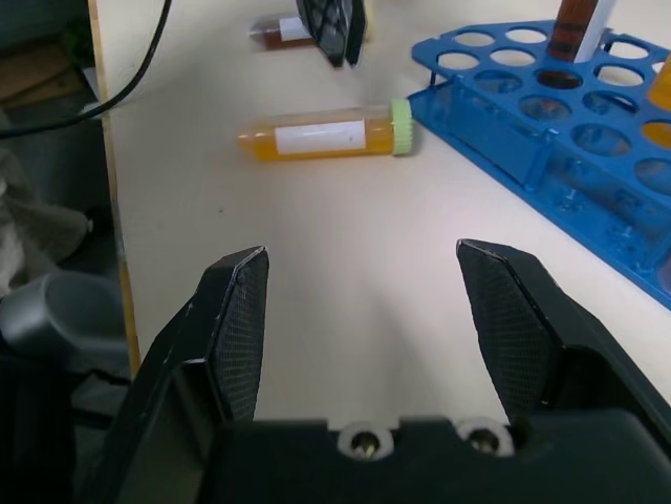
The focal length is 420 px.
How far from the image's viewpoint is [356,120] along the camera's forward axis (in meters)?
0.251

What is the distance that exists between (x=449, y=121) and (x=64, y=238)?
1.158m

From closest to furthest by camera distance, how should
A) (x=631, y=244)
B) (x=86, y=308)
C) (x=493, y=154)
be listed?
(x=631, y=244) → (x=493, y=154) → (x=86, y=308)

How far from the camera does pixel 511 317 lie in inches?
3.02

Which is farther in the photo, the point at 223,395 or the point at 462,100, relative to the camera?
the point at 462,100

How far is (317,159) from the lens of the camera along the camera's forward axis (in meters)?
0.260

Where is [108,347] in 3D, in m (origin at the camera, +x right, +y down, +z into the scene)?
(-0.197, 0.085, 0.364)

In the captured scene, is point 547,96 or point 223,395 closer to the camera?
point 223,395

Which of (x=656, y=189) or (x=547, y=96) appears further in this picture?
(x=547, y=96)

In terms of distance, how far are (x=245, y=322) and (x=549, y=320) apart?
5.4 cm

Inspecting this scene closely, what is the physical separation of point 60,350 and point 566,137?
38.5 centimetres

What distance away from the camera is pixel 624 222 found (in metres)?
0.207

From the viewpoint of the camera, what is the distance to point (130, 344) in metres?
0.191

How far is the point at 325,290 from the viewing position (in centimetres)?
19.9

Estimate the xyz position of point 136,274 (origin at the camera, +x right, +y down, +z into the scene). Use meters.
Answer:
(-0.100, 0.012, 0.211)

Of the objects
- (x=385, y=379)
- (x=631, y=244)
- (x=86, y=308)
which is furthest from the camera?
(x=86, y=308)

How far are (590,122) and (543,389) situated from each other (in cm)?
19.7

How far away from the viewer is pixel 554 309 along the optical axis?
69 mm

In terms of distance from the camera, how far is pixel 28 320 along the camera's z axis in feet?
1.053

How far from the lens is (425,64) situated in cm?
25.6

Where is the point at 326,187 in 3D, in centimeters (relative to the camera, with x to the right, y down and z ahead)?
(-0.3, -3.7, 24.4)

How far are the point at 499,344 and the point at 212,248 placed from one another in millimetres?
168

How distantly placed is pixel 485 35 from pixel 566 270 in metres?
0.178
